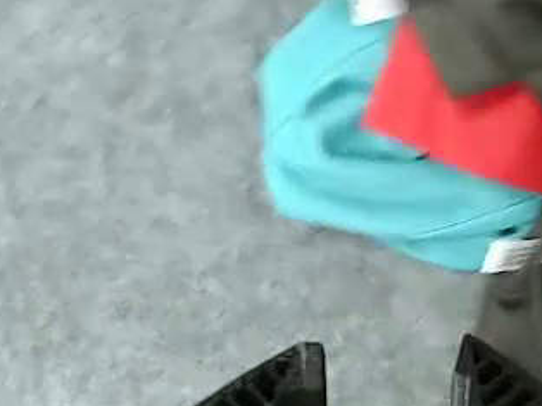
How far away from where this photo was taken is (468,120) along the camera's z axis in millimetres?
247

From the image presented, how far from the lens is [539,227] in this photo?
0.847 feet

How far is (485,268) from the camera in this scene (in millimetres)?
265

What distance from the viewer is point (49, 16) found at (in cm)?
28.9

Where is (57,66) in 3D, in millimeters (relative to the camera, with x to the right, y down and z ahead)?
(-74, -47, 288)

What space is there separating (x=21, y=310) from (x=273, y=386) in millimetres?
192

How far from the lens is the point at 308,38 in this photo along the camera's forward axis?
275mm

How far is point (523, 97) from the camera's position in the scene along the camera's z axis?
240mm

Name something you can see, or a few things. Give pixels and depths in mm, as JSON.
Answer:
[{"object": "teal shirt", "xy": [340, 163], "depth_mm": 271}]

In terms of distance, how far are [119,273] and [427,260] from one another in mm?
108

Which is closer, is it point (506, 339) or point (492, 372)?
point (492, 372)

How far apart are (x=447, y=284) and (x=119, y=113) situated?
0.130 meters

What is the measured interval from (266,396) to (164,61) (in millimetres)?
184

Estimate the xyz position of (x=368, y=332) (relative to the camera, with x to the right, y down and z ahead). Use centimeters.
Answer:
(3.4, 4.5, 27.1)

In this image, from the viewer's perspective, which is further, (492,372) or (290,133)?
(290,133)

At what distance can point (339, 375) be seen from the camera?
272 millimetres

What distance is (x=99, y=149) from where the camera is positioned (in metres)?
0.286
